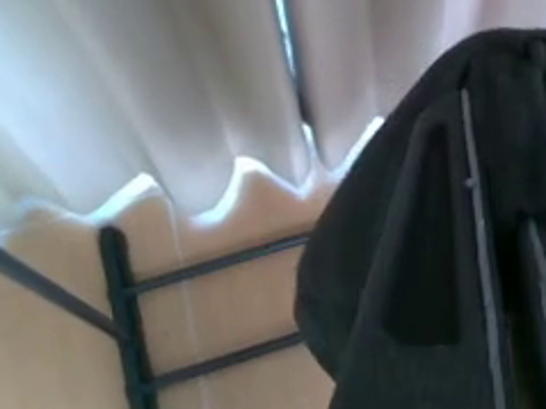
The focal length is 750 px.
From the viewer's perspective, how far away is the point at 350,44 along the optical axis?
103.7 centimetres

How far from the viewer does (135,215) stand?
1408mm

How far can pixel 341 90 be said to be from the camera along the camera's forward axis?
1.11m

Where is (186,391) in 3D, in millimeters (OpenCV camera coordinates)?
(-132, 300, 1289)

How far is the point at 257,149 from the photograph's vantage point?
4.198ft

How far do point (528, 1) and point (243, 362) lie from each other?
0.73 metres

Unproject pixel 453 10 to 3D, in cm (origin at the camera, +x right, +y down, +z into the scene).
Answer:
(24.0, -26.2, 97.3)

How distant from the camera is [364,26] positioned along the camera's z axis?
1.03 meters

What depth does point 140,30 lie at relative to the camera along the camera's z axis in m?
0.90

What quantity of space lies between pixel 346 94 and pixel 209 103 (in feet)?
0.67

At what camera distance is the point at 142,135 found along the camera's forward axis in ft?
3.49

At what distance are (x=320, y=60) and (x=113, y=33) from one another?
269 millimetres

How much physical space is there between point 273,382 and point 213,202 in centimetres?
32.5

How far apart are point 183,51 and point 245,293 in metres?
0.49

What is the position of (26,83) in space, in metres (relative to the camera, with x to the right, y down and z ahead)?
(-0.291, -0.149, 0.978)

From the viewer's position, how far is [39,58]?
3.097 ft

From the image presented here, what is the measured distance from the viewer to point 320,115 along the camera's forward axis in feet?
3.69
